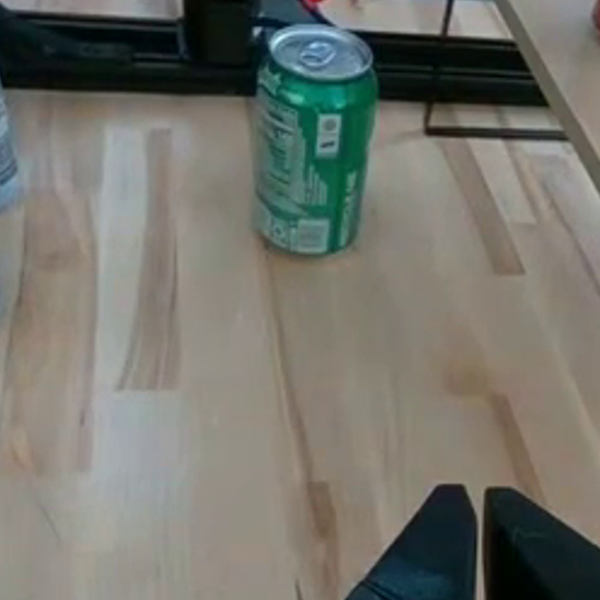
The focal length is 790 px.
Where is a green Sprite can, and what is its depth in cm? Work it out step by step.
Pixel: (313, 76)
Edge pixels: (309, 253), (320, 28)
Size in the image = √((320 - 309)² + (253 - 28)²) = 225 px
True size ≈ 12.4 cm
Distance = focal length · true size / size in the image = 790 · 12.4 / 225 = 43.5 cm
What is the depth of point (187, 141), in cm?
54.9
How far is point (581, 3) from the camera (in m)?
0.456
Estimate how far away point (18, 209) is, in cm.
47.6
